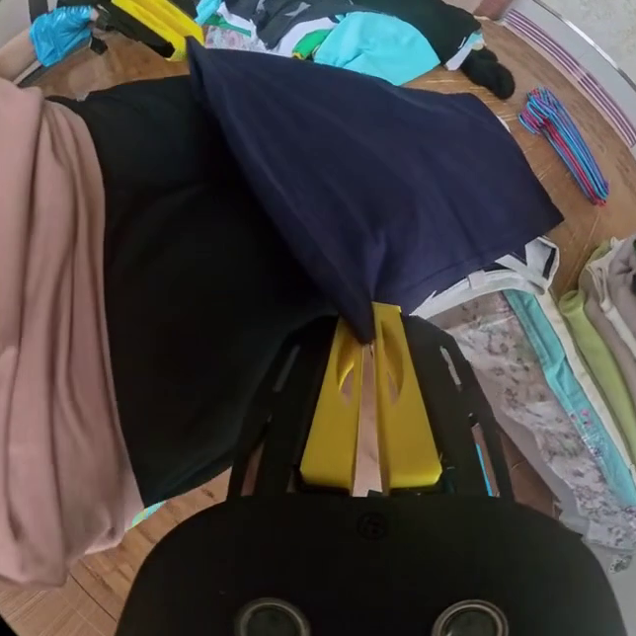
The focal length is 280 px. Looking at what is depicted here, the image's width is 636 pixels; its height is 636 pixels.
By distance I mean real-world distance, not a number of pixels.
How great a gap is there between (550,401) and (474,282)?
374 mm

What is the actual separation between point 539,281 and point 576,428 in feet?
1.293

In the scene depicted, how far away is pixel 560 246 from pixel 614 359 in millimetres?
265

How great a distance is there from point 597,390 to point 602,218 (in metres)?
0.547

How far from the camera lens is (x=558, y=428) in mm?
491

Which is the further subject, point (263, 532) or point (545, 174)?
point (545, 174)

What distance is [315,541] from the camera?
0.044 m

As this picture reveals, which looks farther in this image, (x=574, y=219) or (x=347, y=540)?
(x=574, y=219)

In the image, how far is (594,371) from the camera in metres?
0.376

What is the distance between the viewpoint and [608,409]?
373 mm

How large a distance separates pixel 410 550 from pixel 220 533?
0.124ft

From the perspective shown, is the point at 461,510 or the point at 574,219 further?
the point at 574,219

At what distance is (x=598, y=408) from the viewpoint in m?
0.383

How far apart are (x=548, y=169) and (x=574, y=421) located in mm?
643

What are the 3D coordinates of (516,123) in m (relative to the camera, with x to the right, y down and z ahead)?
(0.521, -0.544, 0.523)

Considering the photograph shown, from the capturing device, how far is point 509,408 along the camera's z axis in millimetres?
623

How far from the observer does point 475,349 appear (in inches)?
23.23

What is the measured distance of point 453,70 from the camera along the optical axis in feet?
1.768

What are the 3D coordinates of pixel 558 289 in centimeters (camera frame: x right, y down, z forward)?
(45.5, -5.4, 40.0)

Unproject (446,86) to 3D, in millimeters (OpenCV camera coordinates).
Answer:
(297, -588, 502)

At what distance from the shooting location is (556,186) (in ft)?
1.589
